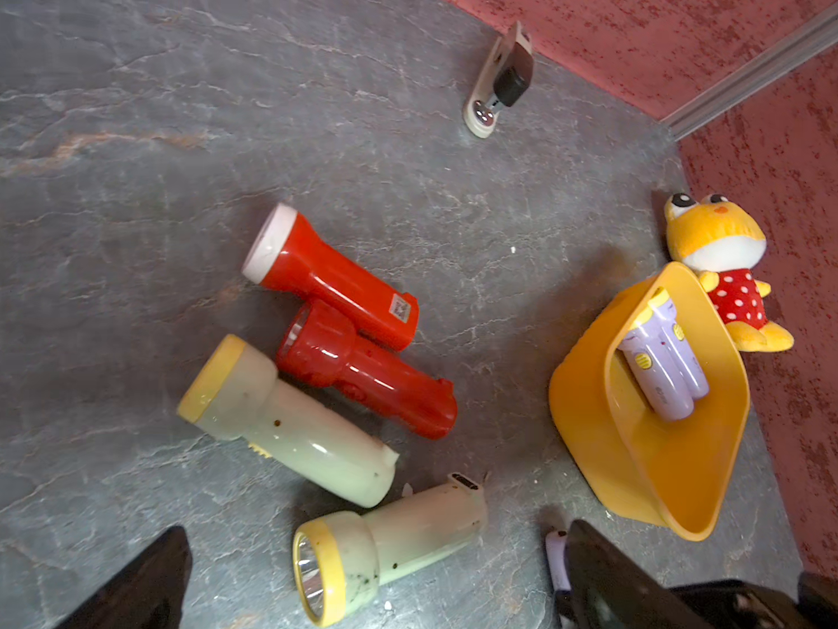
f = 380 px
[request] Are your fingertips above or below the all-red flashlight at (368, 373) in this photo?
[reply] Below.
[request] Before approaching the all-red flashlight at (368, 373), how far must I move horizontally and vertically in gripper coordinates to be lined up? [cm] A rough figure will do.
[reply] 1cm left, 4cm down.
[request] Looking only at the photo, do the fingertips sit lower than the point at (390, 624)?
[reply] No.
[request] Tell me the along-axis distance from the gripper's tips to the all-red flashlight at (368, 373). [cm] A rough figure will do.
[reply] 13cm forward.
